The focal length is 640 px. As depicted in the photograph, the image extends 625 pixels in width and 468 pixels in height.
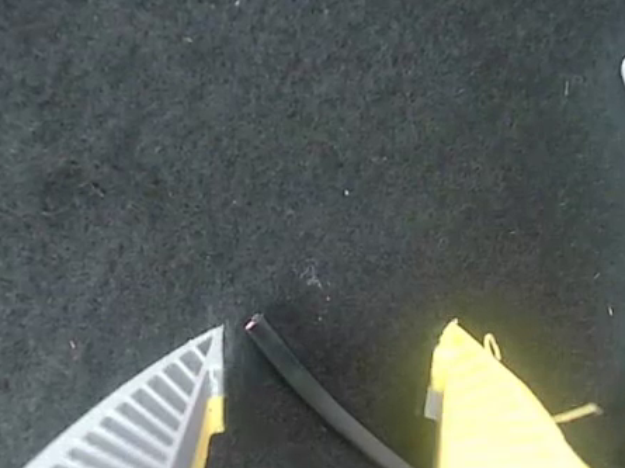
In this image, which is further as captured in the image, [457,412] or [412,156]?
[412,156]

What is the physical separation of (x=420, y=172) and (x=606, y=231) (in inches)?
1.74

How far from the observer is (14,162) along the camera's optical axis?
0.406 feet

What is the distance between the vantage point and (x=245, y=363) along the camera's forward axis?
0.133m

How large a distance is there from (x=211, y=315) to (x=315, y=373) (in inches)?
1.00

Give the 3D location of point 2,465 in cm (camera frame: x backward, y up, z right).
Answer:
(-12.6, -4.7, -6.3)

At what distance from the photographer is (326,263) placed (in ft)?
0.439

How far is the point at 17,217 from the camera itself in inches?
4.89

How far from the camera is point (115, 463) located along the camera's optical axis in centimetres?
8.4

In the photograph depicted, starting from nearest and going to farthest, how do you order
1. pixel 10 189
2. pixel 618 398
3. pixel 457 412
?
pixel 457 412
pixel 10 189
pixel 618 398

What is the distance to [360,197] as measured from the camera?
0.440ft

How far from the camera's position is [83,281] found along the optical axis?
0.416 feet

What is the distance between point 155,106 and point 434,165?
59 mm

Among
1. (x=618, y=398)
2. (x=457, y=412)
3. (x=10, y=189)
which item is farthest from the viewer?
(x=618, y=398)

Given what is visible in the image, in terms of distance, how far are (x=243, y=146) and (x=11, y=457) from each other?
78mm

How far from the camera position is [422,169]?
0.445ft

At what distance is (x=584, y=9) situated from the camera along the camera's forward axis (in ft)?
0.456

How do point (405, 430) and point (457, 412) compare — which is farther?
point (405, 430)

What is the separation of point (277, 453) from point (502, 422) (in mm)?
54

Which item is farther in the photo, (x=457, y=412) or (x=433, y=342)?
(x=433, y=342)

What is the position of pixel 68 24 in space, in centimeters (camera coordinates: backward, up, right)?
(-12.4, 4.0, -4.7)

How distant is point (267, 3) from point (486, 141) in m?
0.053

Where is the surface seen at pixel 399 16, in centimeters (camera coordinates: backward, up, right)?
(-13.3, 4.4, 1.8)
